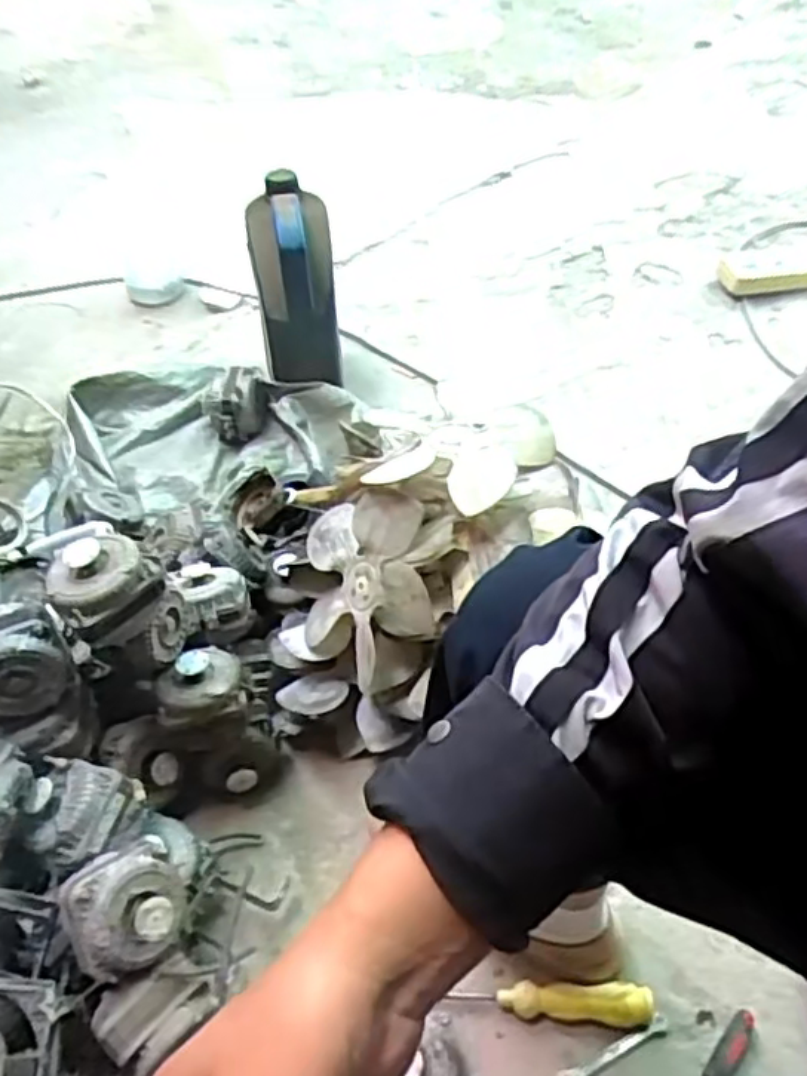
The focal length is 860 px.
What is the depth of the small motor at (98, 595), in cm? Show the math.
Endpoints: (60, 618), (146, 552)
Physical size ≈ 9.0 cm
Apparent size = sqrt((146 - 60)^2 + (618 - 552)^2) = 108 px
Distance = focal length * physical size / apparent size = 860 * 9.0 / 108 = 71.7 cm
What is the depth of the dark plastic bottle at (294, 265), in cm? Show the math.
Endpoints: (282, 169), (302, 383)
Physical size ≈ 28.6 cm
Apparent size = sqrt((302 - 282)^2 + (383 - 169)^2) = 215 px
Distance = focal length * physical size / apparent size = 860 * 28.6 / 215 = 114.4 cm
